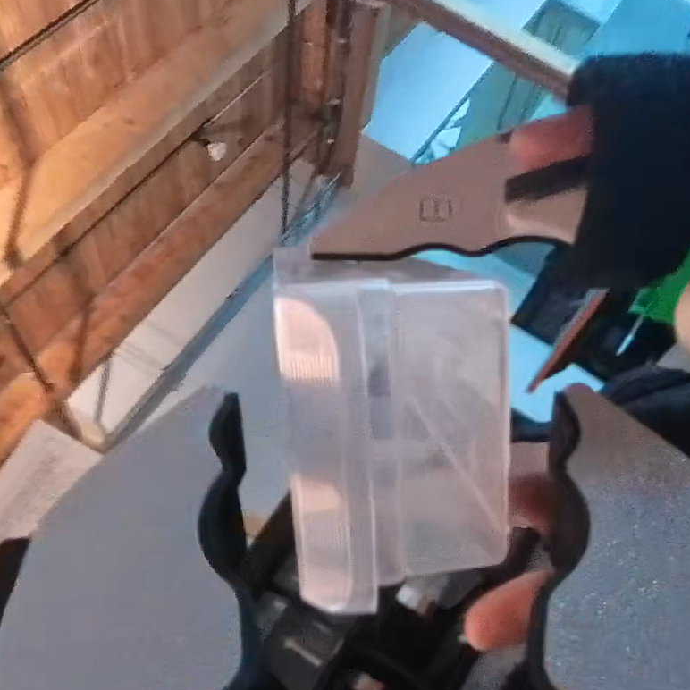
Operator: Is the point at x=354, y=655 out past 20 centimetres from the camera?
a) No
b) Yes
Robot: b
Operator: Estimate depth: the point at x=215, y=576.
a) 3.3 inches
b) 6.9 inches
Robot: a
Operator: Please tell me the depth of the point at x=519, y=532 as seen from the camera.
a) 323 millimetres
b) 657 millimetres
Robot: a
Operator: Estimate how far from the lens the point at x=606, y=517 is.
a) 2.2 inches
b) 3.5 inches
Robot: b
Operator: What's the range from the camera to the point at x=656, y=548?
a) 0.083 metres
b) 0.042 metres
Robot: a
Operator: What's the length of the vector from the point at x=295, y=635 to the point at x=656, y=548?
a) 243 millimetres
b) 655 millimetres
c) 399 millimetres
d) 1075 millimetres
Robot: a
